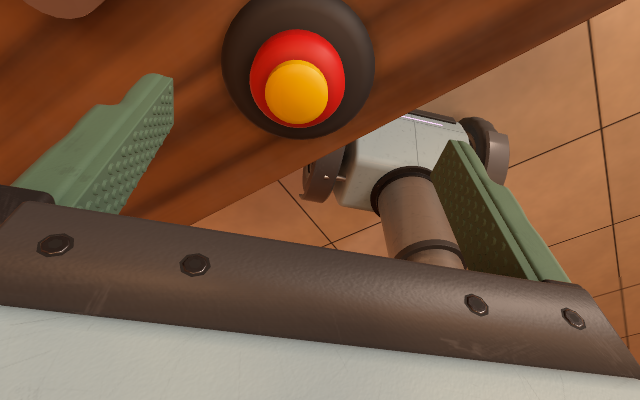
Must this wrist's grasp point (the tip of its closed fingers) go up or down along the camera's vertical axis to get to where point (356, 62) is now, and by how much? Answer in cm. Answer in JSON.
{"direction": "up", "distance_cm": 7.4}

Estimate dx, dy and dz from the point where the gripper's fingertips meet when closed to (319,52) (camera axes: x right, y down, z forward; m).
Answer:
(0.002, -0.072, 0.098)

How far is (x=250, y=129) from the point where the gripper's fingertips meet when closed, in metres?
0.185

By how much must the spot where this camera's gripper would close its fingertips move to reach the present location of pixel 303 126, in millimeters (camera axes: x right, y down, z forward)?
(-11, -29, 135)

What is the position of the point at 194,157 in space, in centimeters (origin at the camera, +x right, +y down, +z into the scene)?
(-11.7, -4.0, 34.0)

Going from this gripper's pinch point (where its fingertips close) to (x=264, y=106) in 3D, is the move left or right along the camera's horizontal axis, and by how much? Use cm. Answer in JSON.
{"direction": "left", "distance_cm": 3.9}

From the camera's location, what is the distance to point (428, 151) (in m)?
0.986

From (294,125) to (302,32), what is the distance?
66 millimetres

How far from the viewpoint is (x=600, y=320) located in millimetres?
72

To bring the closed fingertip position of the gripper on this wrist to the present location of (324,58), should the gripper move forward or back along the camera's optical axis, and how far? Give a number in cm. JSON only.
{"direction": "forward", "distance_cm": 10.0}

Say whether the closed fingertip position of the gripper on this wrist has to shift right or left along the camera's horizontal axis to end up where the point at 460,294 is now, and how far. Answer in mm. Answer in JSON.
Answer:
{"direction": "right", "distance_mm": 29}

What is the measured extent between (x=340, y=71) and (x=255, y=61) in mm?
60

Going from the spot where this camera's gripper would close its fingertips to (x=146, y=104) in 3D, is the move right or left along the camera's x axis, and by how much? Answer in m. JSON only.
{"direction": "left", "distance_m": 0.053}

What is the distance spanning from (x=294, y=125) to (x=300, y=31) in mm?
67

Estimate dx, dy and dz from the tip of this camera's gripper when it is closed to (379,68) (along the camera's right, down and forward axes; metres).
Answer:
(0.049, -0.076, 0.139)

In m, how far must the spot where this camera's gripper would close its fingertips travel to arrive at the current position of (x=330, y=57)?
0.124

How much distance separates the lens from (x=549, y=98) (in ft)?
3.979

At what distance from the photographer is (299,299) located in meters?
0.059

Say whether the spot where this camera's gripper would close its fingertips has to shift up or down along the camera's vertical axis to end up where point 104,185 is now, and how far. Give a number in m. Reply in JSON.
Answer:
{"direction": "down", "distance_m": 0.025}

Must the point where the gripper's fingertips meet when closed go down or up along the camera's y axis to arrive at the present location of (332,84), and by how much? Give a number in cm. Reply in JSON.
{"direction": "up", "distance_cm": 5.4}
